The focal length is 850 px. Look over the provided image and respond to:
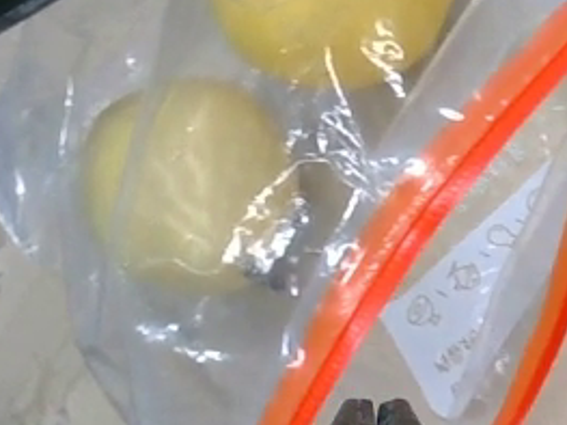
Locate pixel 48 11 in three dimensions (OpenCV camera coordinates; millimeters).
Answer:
(-131, -111, 515)

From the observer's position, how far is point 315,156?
0.29 m

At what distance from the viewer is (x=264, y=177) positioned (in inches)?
11.43

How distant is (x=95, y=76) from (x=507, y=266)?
0.897ft

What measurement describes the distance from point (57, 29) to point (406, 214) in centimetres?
38.3

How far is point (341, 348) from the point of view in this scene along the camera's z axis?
0.16 metres

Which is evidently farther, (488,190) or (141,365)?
(141,365)

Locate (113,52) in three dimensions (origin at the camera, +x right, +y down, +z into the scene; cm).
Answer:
(-8.4, -7.9, 45.4)

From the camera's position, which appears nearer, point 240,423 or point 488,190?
point 488,190

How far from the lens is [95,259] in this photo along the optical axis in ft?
1.33

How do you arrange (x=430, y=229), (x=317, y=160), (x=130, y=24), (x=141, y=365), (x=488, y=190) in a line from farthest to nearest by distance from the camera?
(x=130, y=24) → (x=141, y=365) → (x=317, y=160) → (x=488, y=190) → (x=430, y=229)

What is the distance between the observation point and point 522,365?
23.8cm

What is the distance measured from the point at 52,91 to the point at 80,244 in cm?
10.6

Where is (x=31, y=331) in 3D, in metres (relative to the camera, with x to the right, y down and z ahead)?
(-0.124, 0.060, 0.433)

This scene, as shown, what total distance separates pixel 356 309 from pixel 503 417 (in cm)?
10.1

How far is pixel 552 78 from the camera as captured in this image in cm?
16.0

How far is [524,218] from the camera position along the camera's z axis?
258 millimetres

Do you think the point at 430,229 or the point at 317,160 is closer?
the point at 430,229

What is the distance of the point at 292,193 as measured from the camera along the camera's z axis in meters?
0.29

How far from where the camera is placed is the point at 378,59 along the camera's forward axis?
0.28 meters

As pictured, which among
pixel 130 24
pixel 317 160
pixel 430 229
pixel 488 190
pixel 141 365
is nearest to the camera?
pixel 430 229

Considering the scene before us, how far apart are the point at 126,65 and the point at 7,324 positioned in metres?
0.14

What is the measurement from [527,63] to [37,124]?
371mm
